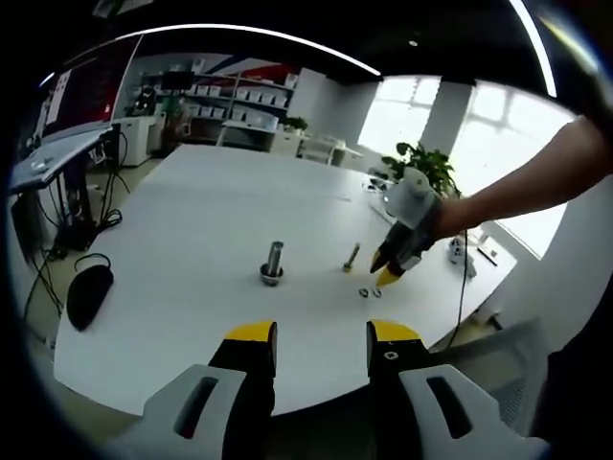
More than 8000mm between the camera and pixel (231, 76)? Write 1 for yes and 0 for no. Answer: 0
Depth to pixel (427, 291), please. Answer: 401mm
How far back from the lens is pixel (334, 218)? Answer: 585mm
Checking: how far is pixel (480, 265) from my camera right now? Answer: 674mm
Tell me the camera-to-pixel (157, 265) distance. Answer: 238mm
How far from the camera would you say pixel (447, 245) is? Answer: 722mm
